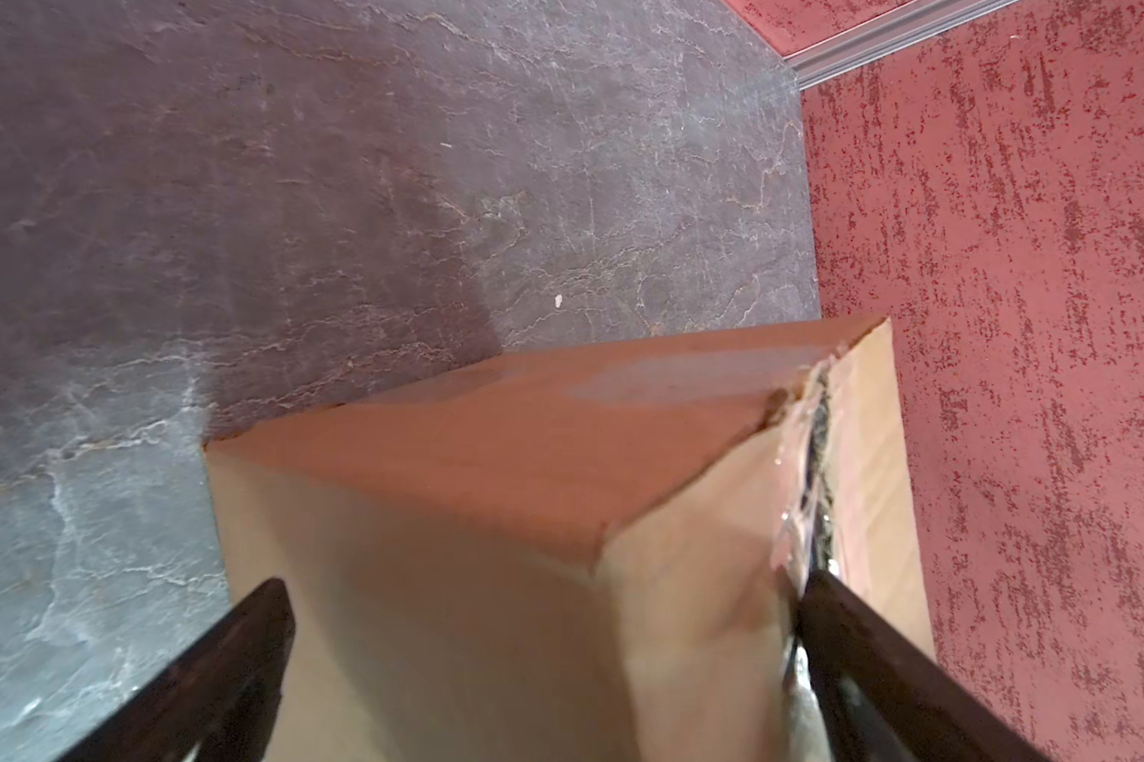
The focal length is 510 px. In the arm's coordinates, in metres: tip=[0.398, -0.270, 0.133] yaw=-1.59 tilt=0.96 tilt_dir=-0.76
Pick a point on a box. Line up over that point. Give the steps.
Box: at (517, 525)
Going straight down, the gripper lands at: (540, 607)
Offset right in the picture ≈ -0.027 m
Offset up in the picture ≈ 0.020 m
Picture right, in the arm's axes = (cos(yaw), sin(yaw)) = (cos(-1.59), sin(-1.59)) = (-0.019, -1.000)
Picture up, in the arm's axes = (-sin(yaw), cos(yaw)) = (1.000, -0.019)
Move = offset right × picture right + offset up × picture up = -0.027 × (-0.019, -1.000) + 0.020 × (1.000, -0.019) = (0.021, 0.027) m
Target = tip + move = (0.398, -0.270) + (0.021, 0.027) = (0.419, -0.243) m
Length of the move = √(0.021² + 0.027²) = 0.034 m
Already lined up (within 0.02 m)? 0.034 ≥ 0.02, so no
